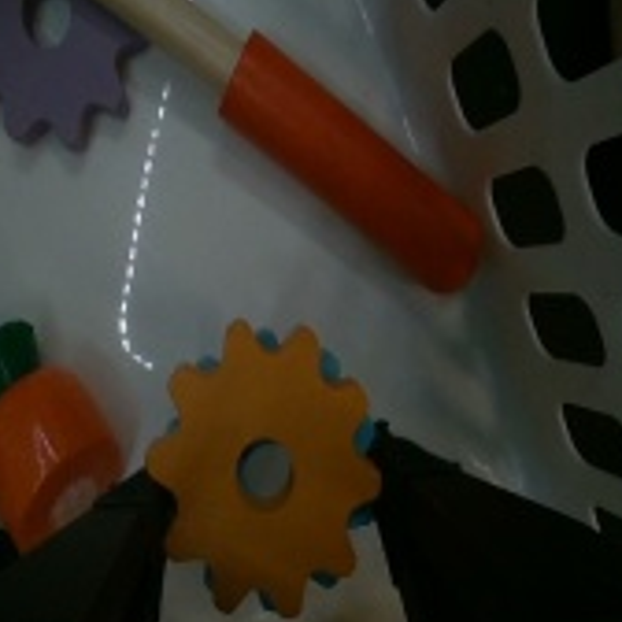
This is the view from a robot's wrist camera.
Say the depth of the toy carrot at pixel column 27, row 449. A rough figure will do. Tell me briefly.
About 6 inches from the camera.
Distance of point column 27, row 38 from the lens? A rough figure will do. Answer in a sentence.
Point column 27, row 38 sits about 7 inches away.
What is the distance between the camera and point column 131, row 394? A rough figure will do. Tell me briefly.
7 inches.
